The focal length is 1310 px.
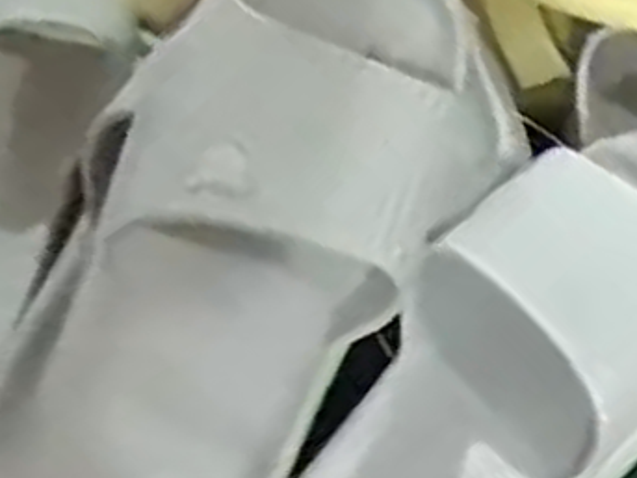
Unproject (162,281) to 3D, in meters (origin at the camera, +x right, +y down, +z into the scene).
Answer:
(-0.054, 0.015, 0.473)

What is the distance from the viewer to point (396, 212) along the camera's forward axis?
0.493 meters

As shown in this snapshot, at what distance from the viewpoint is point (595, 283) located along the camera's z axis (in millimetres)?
482

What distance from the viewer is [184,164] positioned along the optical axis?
0.450 metres

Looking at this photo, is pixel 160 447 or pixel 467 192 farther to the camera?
pixel 467 192

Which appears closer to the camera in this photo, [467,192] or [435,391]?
[435,391]

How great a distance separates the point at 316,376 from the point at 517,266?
0.084 meters

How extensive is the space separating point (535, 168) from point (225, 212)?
5.02 inches

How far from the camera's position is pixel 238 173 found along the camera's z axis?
453 mm

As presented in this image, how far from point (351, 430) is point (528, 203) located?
110 millimetres

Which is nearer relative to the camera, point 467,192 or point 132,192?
point 132,192

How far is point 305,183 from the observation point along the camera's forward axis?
463 mm

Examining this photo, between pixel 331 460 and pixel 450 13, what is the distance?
179 mm

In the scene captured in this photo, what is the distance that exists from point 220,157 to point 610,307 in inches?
6.00

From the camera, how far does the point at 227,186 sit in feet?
1.493

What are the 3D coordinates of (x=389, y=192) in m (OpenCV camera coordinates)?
(0.026, -0.017, 0.482)

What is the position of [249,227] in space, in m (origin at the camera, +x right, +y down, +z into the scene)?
(-0.024, -0.004, 0.468)

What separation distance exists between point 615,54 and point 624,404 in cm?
23.2

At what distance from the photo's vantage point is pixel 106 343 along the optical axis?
1.560 feet

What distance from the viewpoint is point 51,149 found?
61.3 centimetres

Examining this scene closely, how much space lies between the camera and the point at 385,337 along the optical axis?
482mm
